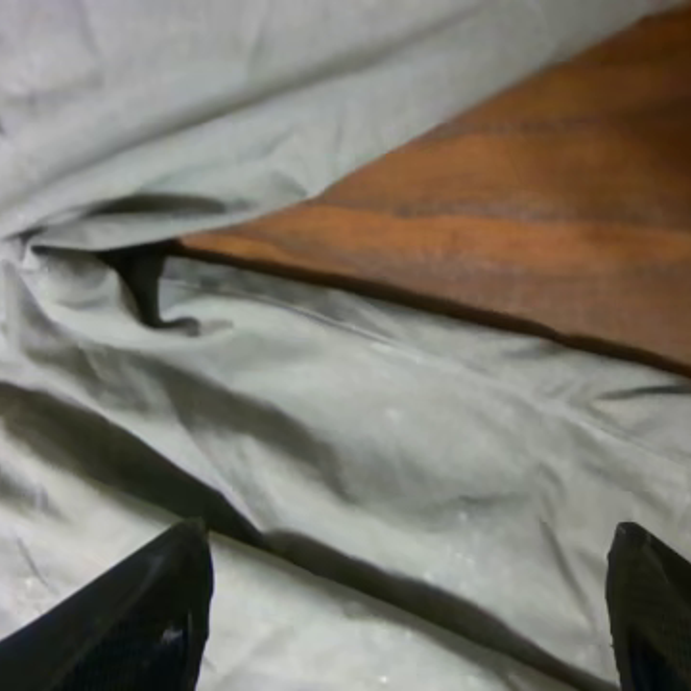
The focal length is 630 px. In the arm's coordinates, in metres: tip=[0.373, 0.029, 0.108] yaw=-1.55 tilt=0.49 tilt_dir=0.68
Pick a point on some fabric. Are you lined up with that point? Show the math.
Fabric: pixel (68, 394)
Spot straight below the gripper: (523, 433)
Offset right in the picture: about -0.196 m
Offset up in the picture: about 0.003 m
Picture right, in the arm's axes = (cos(yaw), sin(yaw)) = (cos(-1.55), sin(-1.55)) = (0.021, -1.000)
Picture up, in the arm's axes = (-sin(yaw), cos(yaw)) = (1.000, 0.021)
Move = offset right * picture right + offset up * picture up = -0.196 * (0.021, -1.000) + 0.003 * (1.000, 0.021) = (-0.001, 0.196) m
Goal = tip + move = (0.373, 0.029) + (-0.001, 0.196) = (0.372, 0.225) m
Distance to move = sqrt((-0.001)^2 + 0.196^2) = 0.196 m
Lined up (within 0.02 m)? 0.196 >= 0.02, so no
